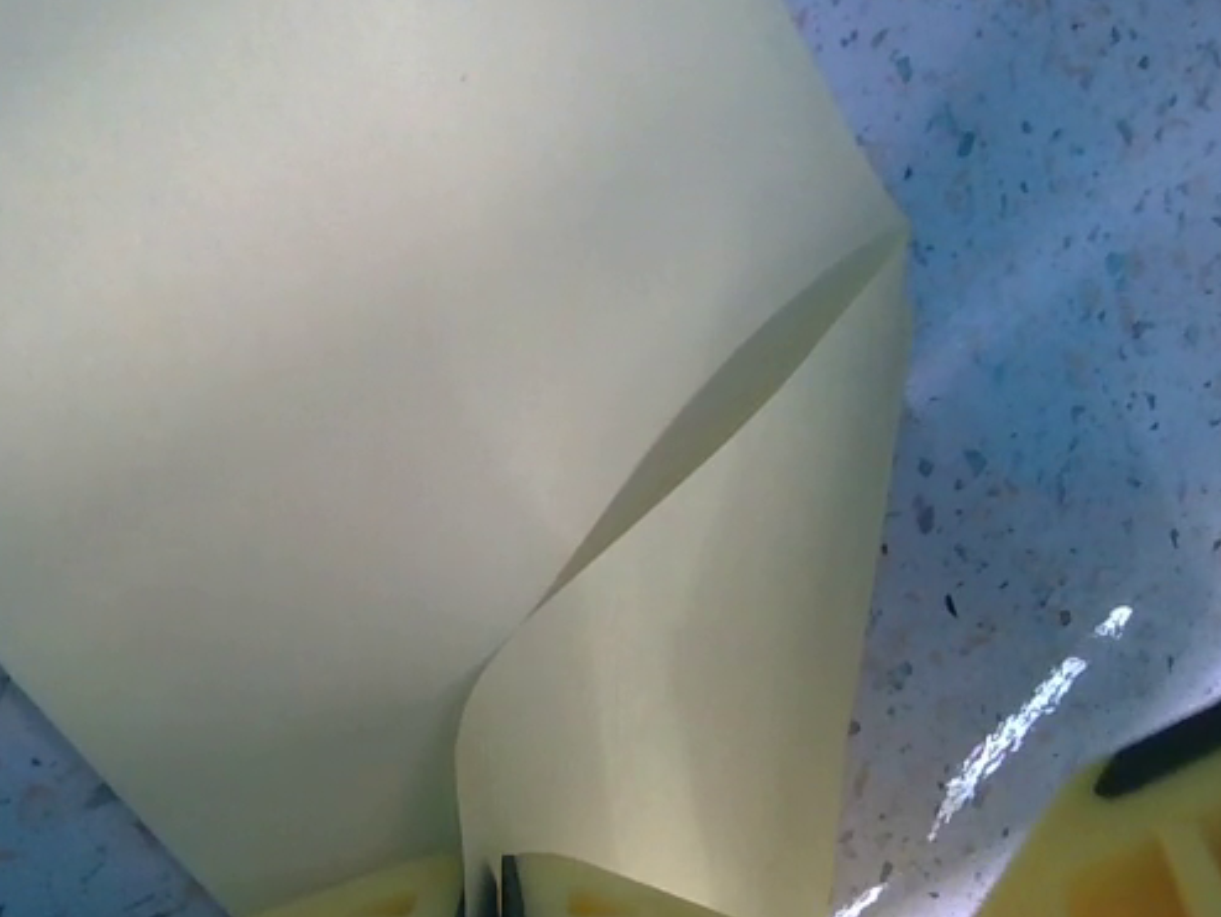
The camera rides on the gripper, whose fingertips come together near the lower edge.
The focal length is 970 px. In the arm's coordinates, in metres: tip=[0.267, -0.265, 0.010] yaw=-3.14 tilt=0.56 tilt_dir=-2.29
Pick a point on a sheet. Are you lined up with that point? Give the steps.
Sheet: pixel (305, 374)
Going straight down, the gripper lands at: (490, 898)
Gap right in the picture ≈ -0.017 m
Gap up in the picture ≈ 0.050 m
Picture right, in the arm's axes = (cos(yaw), sin(yaw)) = (cos(-3.14), sin(-3.14)) = (-1.000, -0.002)
Picture up, in the arm's axes = (-sin(yaw), cos(yaw)) = (0.002, -1.000)
Move = gap right × picture right + gap up × picture up = -0.017 × (-1.000, -0.002) + 0.050 × (0.002, -1.000) = (0.017, -0.050) m
Goal = tip + move = (0.267, -0.265) + (0.017, -0.050) = (0.284, -0.315) m
Length of the move = √(0.017² + (-0.050)²) = 0.053 m
Lined up (within 0.02 m)? 0.053 ≥ 0.02, so no
